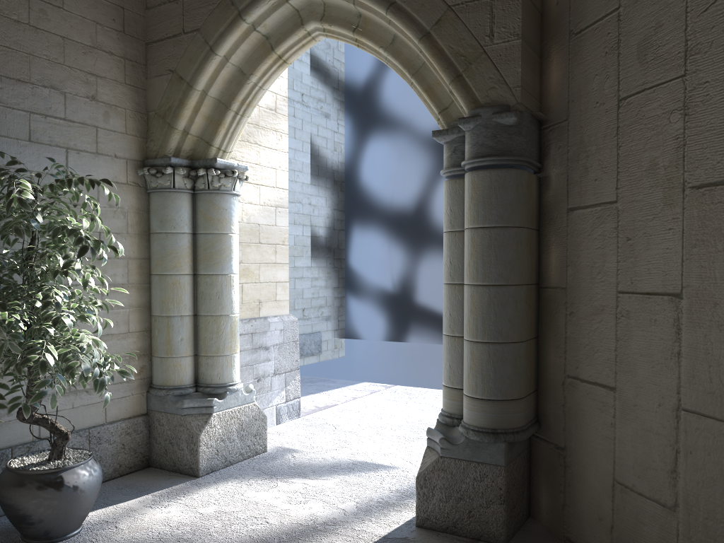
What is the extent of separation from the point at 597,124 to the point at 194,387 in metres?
2.48

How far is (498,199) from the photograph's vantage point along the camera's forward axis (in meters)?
2.49

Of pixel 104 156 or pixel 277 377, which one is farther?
pixel 277 377

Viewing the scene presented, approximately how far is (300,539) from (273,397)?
6.44 ft

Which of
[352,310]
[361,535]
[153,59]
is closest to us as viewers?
[361,535]

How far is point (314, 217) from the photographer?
5.22 m

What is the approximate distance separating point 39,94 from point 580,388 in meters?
2.78

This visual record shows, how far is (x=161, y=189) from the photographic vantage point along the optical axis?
135 inches

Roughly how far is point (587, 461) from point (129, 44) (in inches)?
122

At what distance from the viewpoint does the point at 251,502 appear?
119 inches

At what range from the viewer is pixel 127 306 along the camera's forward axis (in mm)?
3433

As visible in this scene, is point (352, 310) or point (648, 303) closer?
point (648, 303)

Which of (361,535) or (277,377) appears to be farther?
(277,377)

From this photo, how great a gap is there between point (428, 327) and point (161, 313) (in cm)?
205

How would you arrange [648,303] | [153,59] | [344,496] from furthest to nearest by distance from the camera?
[153,59] > [344,496] > [648,303]

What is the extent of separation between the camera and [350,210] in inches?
199

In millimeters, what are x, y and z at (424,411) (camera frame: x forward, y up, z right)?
(4976, -883, 497)

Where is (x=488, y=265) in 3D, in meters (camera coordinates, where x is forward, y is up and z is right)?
(2.51, 0.14, 0.51)

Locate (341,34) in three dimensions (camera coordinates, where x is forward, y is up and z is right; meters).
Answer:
(3.08, 1.31, -0.10)

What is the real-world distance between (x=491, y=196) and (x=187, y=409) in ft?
6.60

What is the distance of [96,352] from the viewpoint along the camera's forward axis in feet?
8.30

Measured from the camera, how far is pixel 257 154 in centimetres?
434

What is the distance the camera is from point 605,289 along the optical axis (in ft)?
7.53
